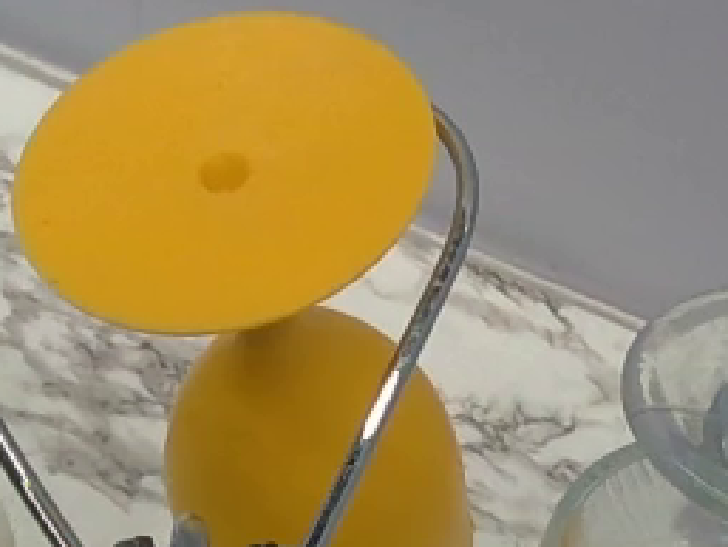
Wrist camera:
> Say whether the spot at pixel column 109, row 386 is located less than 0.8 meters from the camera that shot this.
Yes.
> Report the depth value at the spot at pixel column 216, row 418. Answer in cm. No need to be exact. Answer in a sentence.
The distance from the camera to the spot at pixel column 216, row 418 is 25 centimeters.
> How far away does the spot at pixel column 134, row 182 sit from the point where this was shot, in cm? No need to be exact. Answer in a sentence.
In this image, the depth of the spot at pixel column 134, row 182 is roughly 19 centimeters.
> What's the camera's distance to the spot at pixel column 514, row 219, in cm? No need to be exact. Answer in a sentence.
From the viewpoint of this photo, the spot at pixel column 514, row 219 is 63 centimeters away.
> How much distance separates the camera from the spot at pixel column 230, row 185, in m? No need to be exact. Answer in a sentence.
The distance between the lens and the spot at pixel column 230, row 185 is 0.20 meters.
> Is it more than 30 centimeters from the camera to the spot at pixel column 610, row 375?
Yes.
